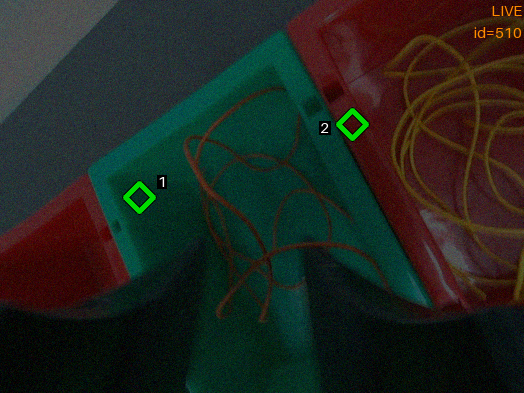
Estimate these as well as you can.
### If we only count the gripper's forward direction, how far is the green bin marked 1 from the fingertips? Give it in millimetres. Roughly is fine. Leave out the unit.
35

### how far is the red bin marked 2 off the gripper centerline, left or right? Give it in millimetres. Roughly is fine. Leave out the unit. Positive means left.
-38

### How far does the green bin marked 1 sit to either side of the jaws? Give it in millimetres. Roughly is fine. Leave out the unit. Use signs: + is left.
64

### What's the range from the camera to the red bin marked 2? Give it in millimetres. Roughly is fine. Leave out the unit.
121

